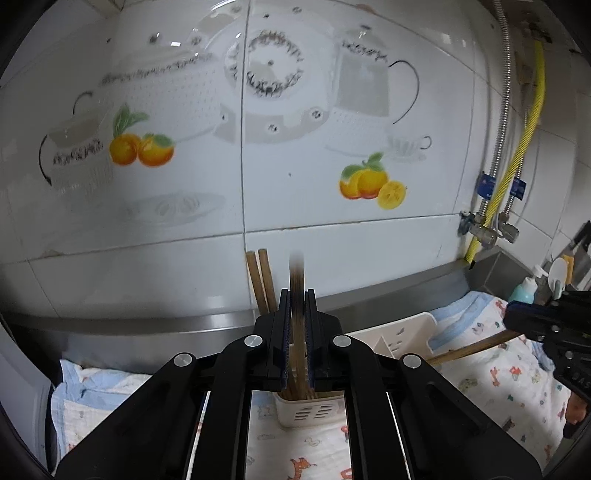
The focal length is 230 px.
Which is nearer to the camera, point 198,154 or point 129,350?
point 198,154

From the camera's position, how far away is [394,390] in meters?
0.063

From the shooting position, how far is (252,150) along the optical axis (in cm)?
18.9

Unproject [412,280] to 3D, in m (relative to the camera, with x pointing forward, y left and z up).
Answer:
(0.343, -0.193, -0.069)

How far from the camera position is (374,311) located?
1.073 feet

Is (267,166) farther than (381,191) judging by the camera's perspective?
No

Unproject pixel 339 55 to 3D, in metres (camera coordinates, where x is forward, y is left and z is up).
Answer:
(0.161, -0.040, 0.173)

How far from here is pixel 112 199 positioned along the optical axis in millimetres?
162

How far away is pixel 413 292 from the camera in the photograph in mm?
342

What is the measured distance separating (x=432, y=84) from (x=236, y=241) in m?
0.303

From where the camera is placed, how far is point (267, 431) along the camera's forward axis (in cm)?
21.8

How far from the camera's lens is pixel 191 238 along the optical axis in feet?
0.691

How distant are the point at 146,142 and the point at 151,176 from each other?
3.1 centimetres

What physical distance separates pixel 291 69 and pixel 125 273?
27.0cm

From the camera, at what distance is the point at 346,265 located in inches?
11.58

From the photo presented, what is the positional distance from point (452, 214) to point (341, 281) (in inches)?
8.99

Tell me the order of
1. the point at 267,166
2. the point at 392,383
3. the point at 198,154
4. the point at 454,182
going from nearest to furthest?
the point at 392,383
the point at 198,154
the point at 267,166
the point at 454,182

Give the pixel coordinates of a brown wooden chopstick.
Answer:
(296, 281)
